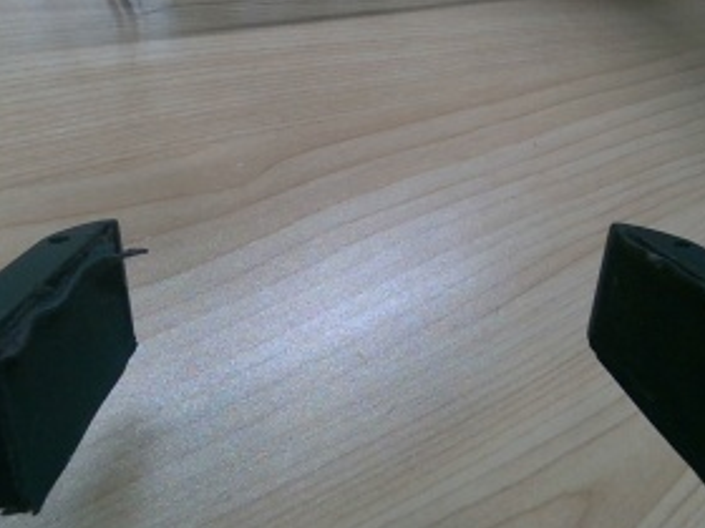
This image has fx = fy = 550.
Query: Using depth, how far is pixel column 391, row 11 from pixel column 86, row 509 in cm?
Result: 22.3 centimetres
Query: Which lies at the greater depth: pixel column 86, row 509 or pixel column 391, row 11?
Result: Pixel column 391, row 11
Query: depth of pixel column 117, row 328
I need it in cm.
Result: 9.3 centimetres
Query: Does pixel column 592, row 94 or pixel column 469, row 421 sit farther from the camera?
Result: Pixel column 592, row 94
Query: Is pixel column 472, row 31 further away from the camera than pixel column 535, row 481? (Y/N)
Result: Y
